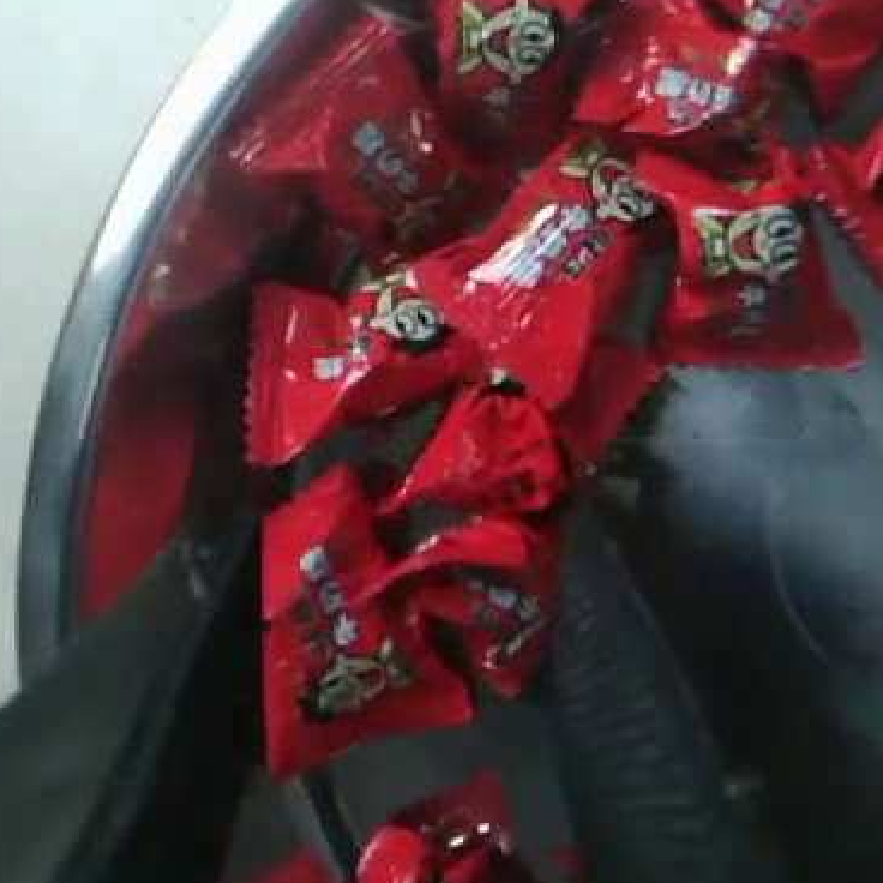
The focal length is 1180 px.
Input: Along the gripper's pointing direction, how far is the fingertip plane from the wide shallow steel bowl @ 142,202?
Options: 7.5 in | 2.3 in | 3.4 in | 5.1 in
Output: 2.3 in
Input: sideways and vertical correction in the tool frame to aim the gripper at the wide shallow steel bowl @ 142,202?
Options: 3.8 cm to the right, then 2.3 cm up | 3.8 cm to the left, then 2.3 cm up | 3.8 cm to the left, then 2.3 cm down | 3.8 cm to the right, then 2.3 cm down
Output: 3.8 cm to the left, then 2.3 cm up
